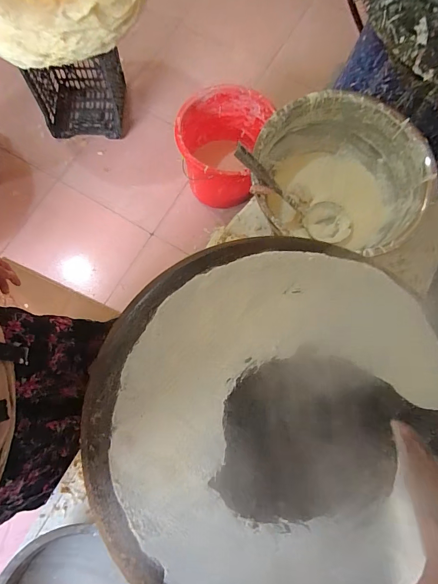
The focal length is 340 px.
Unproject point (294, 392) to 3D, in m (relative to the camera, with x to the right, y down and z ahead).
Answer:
(0.098, 0.136, 0.457)

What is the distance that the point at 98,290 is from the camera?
1.365 meters

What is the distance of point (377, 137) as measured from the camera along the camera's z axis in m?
0.864

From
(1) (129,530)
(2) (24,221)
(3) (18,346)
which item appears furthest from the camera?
(2) (24,221)

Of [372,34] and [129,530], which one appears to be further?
[372,34]

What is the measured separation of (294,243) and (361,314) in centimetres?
14.1

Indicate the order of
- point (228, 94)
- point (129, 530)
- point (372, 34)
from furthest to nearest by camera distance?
point (228, 94), point (372, 34), point (129, 530)

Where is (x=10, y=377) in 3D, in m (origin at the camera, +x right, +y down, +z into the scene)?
(-0.353, 0.146, 0.533)

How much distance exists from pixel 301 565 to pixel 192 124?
1359 millimetres

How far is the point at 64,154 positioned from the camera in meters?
1.520

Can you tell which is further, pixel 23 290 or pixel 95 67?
pixel 95 67

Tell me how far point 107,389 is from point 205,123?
1202 mm

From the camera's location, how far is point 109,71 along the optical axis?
4.906 ft

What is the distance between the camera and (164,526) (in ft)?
1.338

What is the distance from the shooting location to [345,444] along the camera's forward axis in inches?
17.01

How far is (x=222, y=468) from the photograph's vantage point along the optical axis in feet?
1.408

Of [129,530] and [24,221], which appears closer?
[129,530]

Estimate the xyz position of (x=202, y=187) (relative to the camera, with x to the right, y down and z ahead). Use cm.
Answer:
(-8.0, -44.0, 150.1)

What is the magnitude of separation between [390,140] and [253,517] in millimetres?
841

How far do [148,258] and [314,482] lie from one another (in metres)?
1.136

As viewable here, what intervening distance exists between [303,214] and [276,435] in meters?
0.554

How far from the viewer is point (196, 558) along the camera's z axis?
15.87 inches

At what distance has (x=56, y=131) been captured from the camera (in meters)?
1.460
